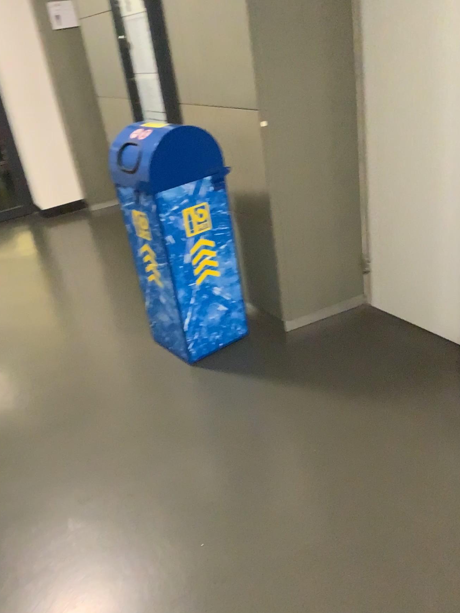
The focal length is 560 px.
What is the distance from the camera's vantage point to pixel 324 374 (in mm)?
2485

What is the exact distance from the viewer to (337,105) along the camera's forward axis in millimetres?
2456

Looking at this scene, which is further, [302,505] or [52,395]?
[52,395]

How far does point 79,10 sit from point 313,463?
332 cm

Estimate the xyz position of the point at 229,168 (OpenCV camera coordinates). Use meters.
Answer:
(0.00, -0.66, 2.67)

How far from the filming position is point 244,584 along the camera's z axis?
161cm

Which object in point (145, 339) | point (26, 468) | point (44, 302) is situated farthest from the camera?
point (44, 302)

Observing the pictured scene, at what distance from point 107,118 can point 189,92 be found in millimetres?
1455

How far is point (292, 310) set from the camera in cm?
280

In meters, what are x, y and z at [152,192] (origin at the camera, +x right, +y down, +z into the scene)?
(-0.32, -0.48, 2.33)

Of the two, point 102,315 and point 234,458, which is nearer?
point 234,458

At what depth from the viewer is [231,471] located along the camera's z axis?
6.63ft

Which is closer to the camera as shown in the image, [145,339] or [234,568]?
[234,568]

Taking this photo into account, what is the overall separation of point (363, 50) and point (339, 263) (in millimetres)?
981

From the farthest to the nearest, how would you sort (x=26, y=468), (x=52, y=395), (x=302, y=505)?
(x=52, y=395), (x=26, y=468), (x=302, y=505)

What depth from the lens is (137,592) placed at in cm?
164

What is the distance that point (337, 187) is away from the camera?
261 centimetres

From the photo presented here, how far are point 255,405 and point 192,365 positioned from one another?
0.45 meters

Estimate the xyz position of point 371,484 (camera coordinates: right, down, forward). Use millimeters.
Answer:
(468, 589, 1865)

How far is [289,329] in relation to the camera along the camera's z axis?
2818 mm

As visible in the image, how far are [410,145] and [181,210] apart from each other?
3.31 ft

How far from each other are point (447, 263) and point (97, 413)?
1.64 metres

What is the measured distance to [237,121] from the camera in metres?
2.58
